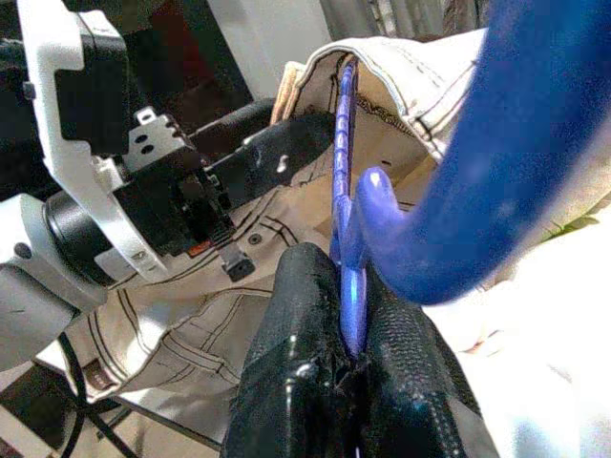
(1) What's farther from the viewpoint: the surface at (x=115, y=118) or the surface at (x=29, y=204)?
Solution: the surface at (x=29, y=204)
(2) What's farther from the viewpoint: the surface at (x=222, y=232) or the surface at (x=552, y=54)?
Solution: the surface at (x=222, y=232)
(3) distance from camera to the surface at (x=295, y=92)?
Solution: 166 millimetres
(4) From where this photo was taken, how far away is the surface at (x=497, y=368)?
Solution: 173 millimetres
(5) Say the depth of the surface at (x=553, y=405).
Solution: 154 millimetres
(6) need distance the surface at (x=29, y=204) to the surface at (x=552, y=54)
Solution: 184 millimetres
